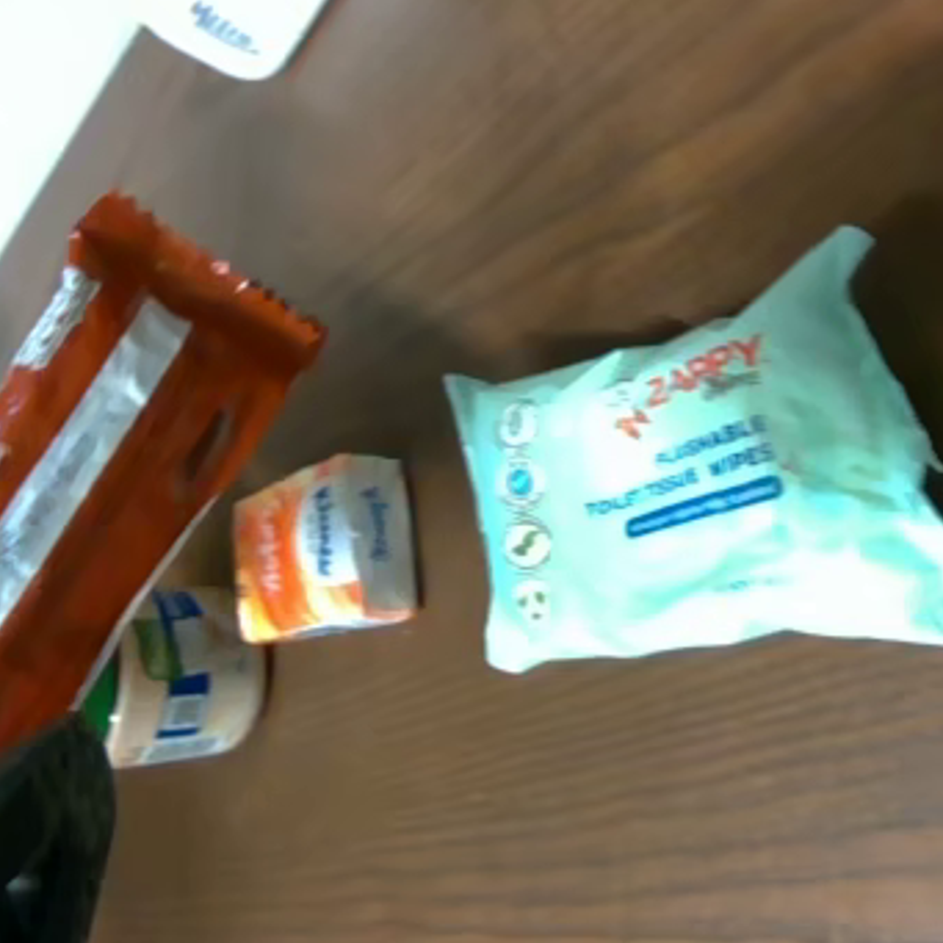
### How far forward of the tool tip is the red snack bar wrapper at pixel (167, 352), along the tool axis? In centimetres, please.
roughly 7.2 centimetres

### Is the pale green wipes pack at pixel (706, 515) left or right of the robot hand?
right

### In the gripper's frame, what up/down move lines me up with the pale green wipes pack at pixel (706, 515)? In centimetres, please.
2.1 centimetres down

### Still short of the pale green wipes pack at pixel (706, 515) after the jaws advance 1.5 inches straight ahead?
yes

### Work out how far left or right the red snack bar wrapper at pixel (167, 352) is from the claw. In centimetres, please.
6.4 centimetres to the left

